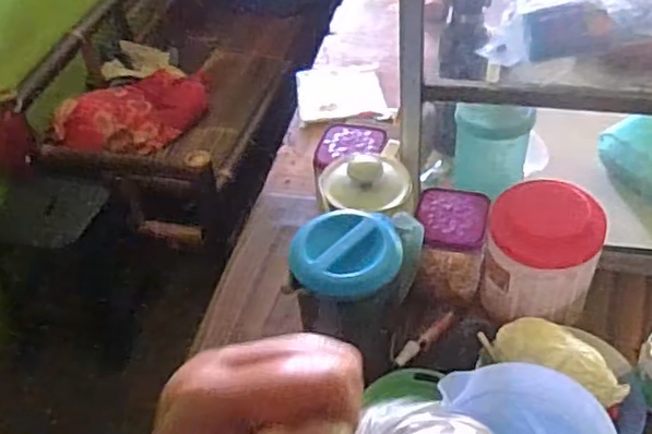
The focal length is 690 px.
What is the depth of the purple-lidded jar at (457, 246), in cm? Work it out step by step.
Edges: (455, 189), (440, 302)
Real span ≈ 15.8 cm
Apparent span = √((455 − 440)² + (302 − 189)²) = 114 px
Distance = focal length × real span / apparent span = 690 × 15.8 / 114 = 95.6 cm
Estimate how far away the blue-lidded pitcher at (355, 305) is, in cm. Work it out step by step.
Edges: (371, 212), (371, 380)
Real span ≈ 20.7 cm
Apparent span = 380 − 212 = 168 px
Distance = focal length × real span / apparent span = 690 × 20.7 / 168 = 85.0 cm
